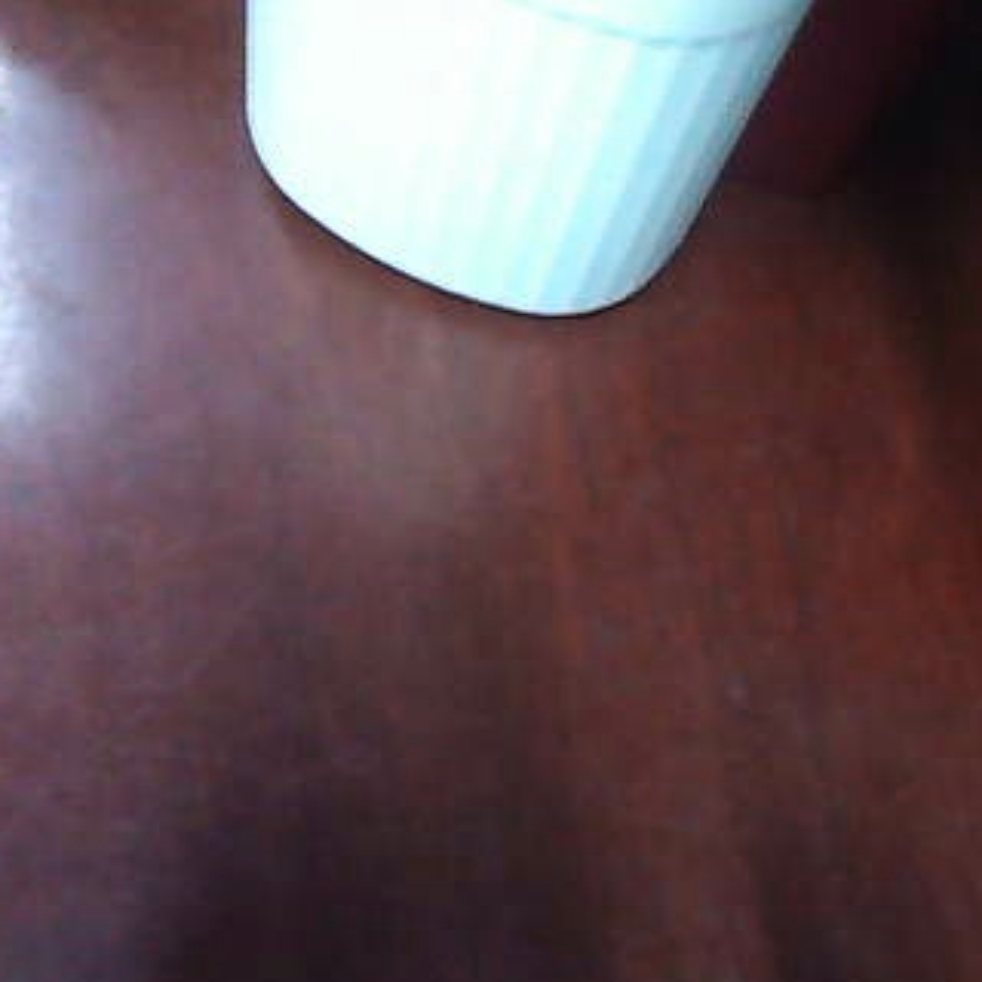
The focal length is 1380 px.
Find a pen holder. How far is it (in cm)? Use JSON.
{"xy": [510, 50], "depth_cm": 19.6}
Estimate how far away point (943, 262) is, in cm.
28.6
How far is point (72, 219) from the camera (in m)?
0.24
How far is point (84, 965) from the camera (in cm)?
19.8
